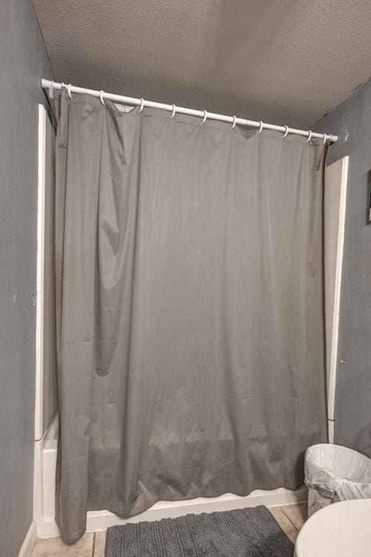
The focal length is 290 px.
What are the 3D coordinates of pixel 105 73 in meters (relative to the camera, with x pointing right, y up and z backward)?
(-0.41, 1.05, -1.48)

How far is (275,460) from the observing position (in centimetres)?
165

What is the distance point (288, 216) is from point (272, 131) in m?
0.49

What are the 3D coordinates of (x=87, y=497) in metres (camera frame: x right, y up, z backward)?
(-0.48, -1.06, -1.39)

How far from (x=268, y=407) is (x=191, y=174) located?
1.36m

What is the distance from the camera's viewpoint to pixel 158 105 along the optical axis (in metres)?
1.44

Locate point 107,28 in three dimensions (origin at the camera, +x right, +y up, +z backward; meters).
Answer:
(-0.33, 1.05, -1.22)

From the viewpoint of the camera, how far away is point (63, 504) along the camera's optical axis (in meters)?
1.29

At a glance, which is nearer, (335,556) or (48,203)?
(335,556)

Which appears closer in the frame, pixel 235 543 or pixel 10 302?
pixel 10 302

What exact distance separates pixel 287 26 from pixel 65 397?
1.85 metres

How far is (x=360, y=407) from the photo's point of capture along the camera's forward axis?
149cm

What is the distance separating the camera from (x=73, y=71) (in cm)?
148

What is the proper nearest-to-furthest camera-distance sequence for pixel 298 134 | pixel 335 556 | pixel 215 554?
pixel 335 556
pixel 215 554
pixel 298 134

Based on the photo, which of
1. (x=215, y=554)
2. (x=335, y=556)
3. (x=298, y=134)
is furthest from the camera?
(x=298, y=134)

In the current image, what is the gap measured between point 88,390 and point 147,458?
50 centimetres

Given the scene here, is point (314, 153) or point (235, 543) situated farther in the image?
point (314, 153)

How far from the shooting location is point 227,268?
1572mm

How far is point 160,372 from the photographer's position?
1.51m

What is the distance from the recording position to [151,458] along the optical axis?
1492 millimetres

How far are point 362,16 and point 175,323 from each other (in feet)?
5.01

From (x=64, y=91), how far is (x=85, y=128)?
178mm

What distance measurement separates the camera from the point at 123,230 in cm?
144
